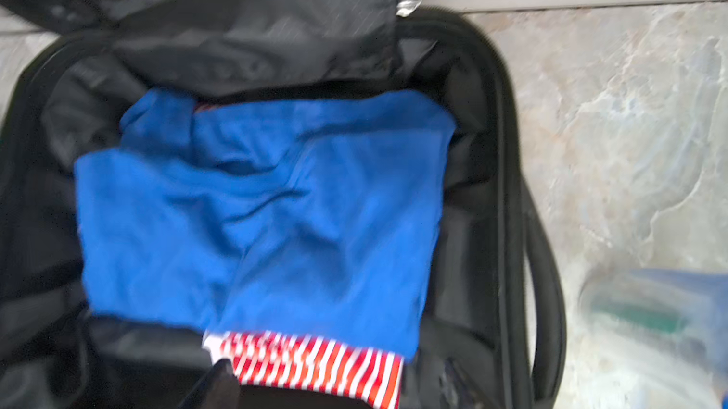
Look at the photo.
To get to the blue-capped bottle in this view, which way must the blue garment at pixel (265, 212) slide, left or right?
a) right b) left
=> a
Does a forward translation of 10 cm carry the gripper's fingertips past the point level with the blue garment at pixel (265, 212)?
a) Yes b) No
=> b
Should the blue garment at pixel (265, 212) go down or up in the frame in order to reach the blue-capped bottle?
a) up b) down
=> b
Relative to the blue-capped bottle, is the blue garment at pixel (265, 212) farther from or closer to the camera?
a) farther b) closer
=> a
